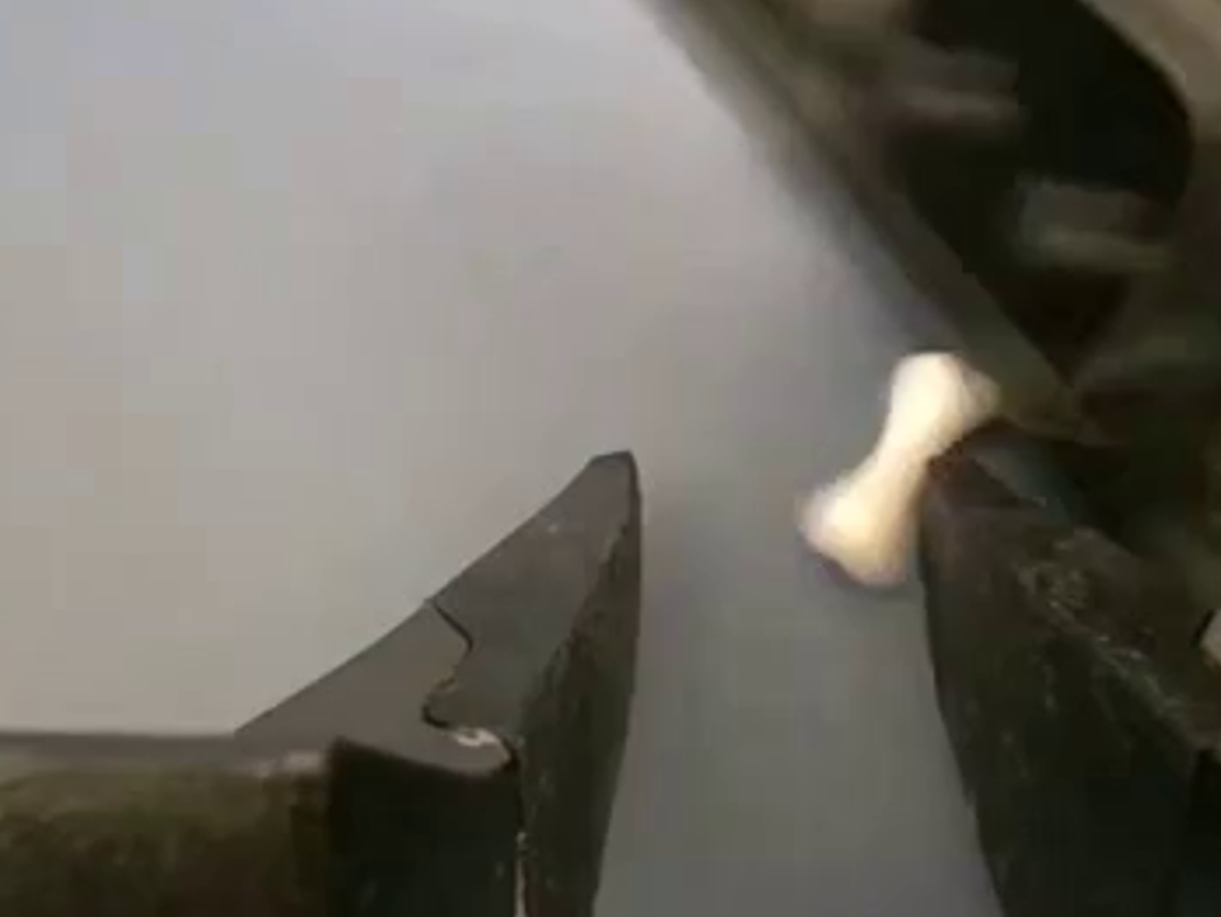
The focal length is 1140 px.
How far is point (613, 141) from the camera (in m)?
0.14
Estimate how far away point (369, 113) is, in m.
0.15
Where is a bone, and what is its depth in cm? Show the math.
Position in the image: (862, 519)
Endpoints: (838, 569), (971, 367)
Span in the image = √((971 − 838)² + (569 − 367)²) = 242 px
True span ≈ 2.4 cm
Distance from the camera = focal length × true span ÷ span in the image = 1140 × 2.4 ÷ 242 = 11.3 cm
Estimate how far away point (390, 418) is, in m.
0.12
